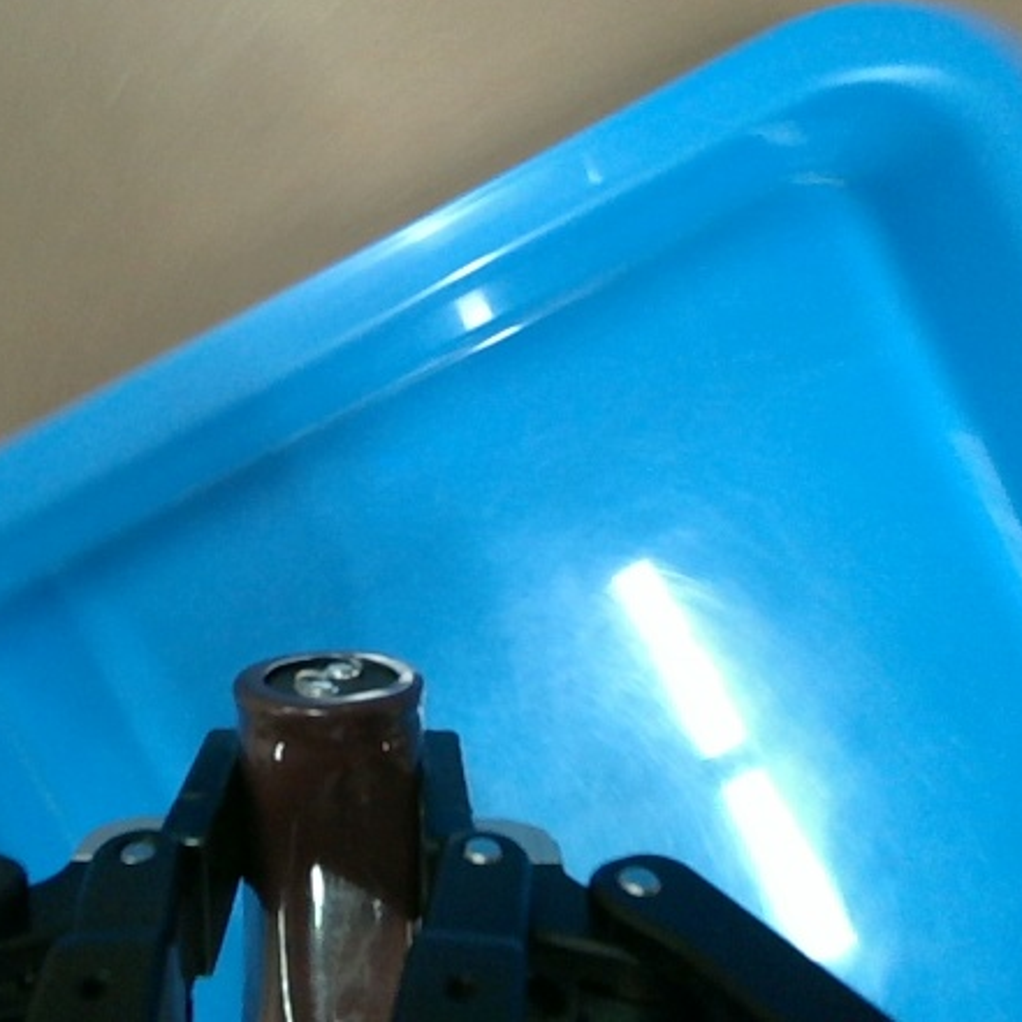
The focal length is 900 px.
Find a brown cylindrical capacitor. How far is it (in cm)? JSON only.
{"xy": [330, 721], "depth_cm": 12.8}
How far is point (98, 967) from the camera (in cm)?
8.8
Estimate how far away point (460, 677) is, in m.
0.196
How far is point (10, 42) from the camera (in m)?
0.192
